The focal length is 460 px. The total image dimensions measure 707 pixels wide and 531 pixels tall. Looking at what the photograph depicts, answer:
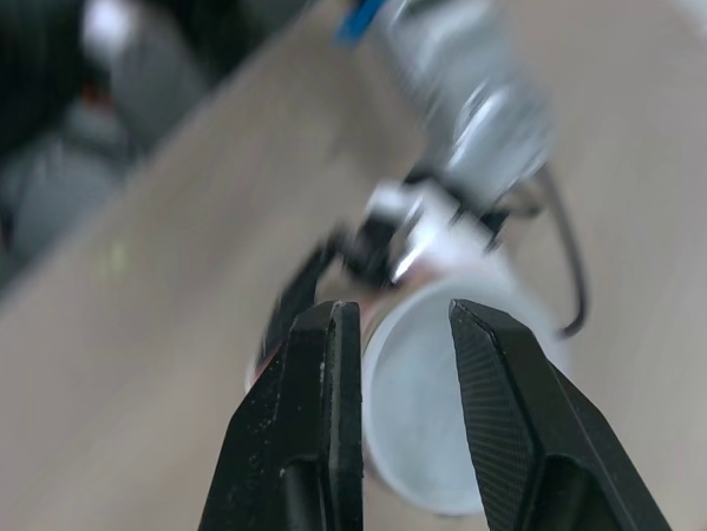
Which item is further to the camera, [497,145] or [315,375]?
[497,145]

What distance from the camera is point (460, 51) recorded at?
0.722ft

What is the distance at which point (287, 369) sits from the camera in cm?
7.0

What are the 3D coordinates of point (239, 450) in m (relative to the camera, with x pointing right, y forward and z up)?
(-0.015, 0.061, -0.024)

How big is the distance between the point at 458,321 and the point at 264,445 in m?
0.048

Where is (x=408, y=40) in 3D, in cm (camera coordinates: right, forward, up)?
(2.7, 22.1, 10.8)

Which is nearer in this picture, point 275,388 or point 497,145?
point 275,388

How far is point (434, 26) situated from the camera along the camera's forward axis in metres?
0.218

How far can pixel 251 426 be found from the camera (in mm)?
63

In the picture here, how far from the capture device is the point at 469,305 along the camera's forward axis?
0.311 feet

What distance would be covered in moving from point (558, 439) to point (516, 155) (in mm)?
189

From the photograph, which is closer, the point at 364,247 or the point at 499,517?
the point at 499,517

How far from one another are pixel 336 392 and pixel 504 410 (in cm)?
2.5

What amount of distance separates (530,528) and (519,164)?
19.4cm

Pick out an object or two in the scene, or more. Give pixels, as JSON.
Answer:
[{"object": "lid", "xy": [434, 424]}]

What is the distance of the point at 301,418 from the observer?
2.46 inches

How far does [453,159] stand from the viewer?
0.702ft

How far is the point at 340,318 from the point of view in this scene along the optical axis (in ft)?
0.279
